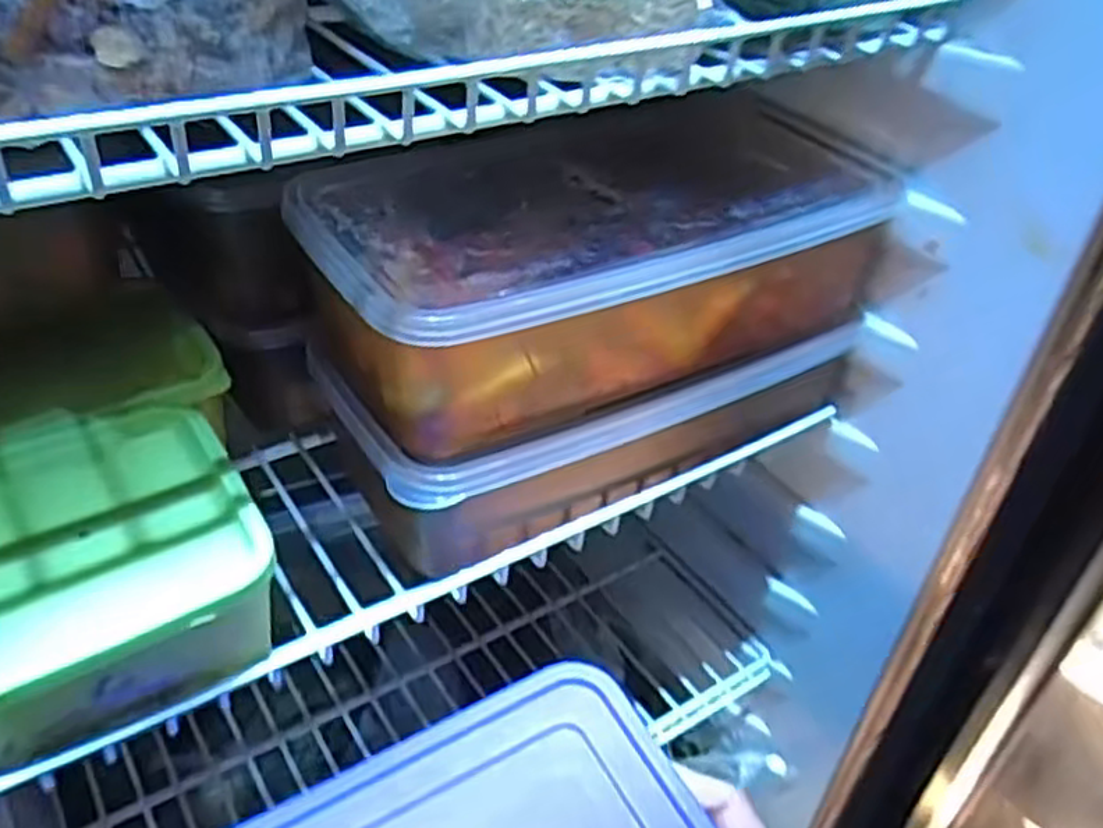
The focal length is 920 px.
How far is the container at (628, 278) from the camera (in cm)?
40.7
